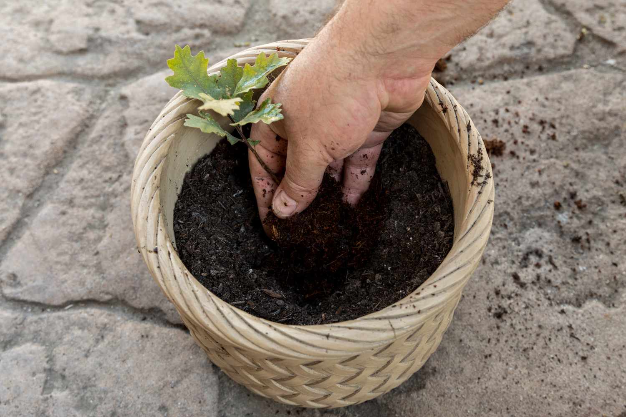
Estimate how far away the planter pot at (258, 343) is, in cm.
61.4
